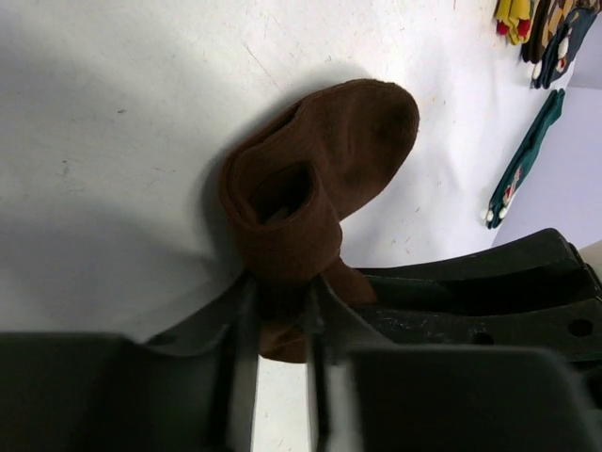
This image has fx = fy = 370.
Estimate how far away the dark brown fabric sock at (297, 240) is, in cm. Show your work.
Physical span ≈ 11.7 cm
Endpoints: (269, 358), (335, 86)
Apparent span = √((335 − 269)² + (358 − 86)²) = 280 px
Depth = focal length × physical span ÷ apparent span = 370 × 11.7 ÷ 280 = 15.5 cm
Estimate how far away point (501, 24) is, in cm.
28.8
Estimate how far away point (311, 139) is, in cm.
14.3
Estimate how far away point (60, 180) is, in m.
0.093
